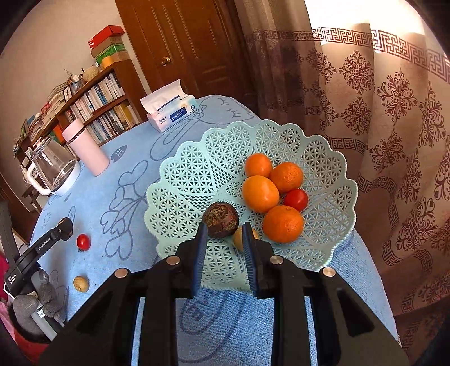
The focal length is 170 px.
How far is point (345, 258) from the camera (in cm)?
12.3
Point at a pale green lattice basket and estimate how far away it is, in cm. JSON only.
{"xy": [197, 174], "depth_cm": 22.8}
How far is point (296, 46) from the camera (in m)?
0.543
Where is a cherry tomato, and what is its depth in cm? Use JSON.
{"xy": [296, 199], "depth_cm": 16.6}
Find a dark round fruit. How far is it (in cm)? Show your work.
Position in the image: (221, 220)
Opposite edges: (215, 202), (227, 236)
Span in pixels = sqrt((227 - 215)^2 + (236 - 202)^2) = 36 px
True span: about 3.8 cm
Depth = focal length * true span / span in pixels = 170 * 3.8 / 36 = 17.9 cm
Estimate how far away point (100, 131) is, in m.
1.146
